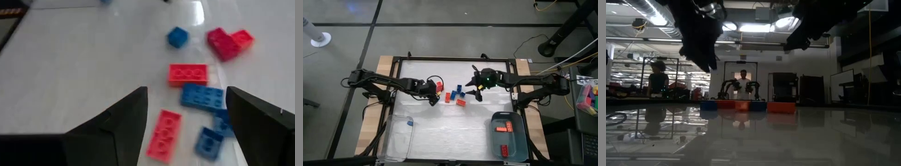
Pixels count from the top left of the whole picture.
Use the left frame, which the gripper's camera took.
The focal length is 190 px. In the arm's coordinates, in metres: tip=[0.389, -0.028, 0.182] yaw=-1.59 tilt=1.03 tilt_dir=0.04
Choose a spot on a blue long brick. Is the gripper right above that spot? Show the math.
Blue long brick: pixel (203, 96)
Going straight down, the gripper lands at: (190, 161)
Error right in the image ≈ 0.025 m
Error up in the image ≈ 0.082 m
Image right, in the arm's axes = (cos(yaw), sin(yaw)) = (cos(-1.59), sin(-1.59)) = (-0.019, -1.000)
Image up, in the arm's axes = (-sin(yaw), cos(yaw)) = (1.000, -0.019)
Move = error right × image right + error up × image up = 0.025 × (-0.019, -1.000) + 0.082 × (1.000, -0.019) = (0.082, -0.027) m
Goal = tip + move = (0.389, -0.028) + (0.082, -0.027) = (0.471, -0.055) m
Distance to move = √(0.082² + (-0.027)²) = 0.086 m
Lined up (within 0.02 m)? 0.086 ≥ 0.02, so no
